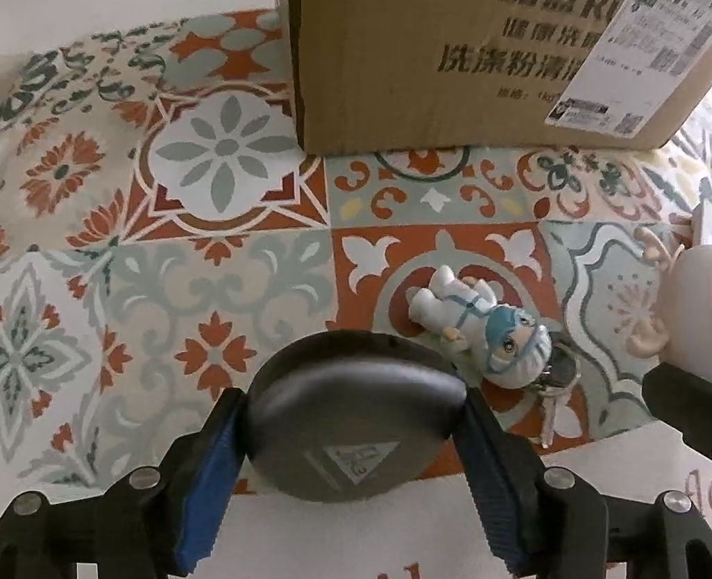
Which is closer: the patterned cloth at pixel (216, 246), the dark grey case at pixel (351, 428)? the dark grey case
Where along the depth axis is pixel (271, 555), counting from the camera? 12 centimeters
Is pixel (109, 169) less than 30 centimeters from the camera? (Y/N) Y
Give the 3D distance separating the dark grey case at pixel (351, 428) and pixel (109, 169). 17 centimeters
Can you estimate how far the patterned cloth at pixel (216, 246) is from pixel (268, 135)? 7 centimeters
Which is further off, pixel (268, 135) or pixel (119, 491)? pixel (268, 135)
